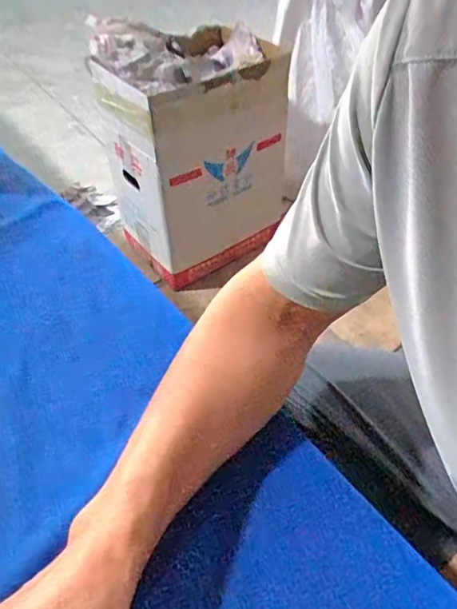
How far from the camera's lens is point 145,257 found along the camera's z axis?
1.378 m

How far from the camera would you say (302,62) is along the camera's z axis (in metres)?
1.361

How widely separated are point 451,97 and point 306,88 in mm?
1266

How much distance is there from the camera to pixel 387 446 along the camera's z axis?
20.56 inches

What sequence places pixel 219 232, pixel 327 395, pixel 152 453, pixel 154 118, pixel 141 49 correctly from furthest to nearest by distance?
pixel 219 232 > pixel 141 49 > pixel 154 118 > pixel 327 395 > pixel 152 453

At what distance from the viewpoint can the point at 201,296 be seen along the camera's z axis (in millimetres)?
1347

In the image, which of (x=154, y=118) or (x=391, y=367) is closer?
(x=391, y=367)

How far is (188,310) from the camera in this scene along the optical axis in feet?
4.306

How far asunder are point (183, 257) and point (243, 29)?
22.35 inches

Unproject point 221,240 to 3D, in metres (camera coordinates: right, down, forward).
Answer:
(-0.019, -0.173, 1.330)

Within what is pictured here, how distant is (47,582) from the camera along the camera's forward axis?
25.9 centimetres

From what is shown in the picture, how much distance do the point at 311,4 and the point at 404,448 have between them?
1219 mm

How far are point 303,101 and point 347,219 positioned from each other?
3.969ft

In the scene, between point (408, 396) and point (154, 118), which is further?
point (154, 118)

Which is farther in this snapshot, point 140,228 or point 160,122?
point 140,228

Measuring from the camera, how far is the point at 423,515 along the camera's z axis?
495 millimetres

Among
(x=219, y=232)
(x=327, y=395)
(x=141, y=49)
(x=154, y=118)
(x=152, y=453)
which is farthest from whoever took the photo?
(x=219, y=232)

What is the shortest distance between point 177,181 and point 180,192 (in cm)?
3.0

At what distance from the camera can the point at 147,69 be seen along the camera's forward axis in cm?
111.0

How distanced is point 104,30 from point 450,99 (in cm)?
105.0

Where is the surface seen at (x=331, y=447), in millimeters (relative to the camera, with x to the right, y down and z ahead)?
(110, 152, 520)

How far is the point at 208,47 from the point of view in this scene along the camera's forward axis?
3.911ft

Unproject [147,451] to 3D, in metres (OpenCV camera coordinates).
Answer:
(-0.052, 0.095, 0.314)
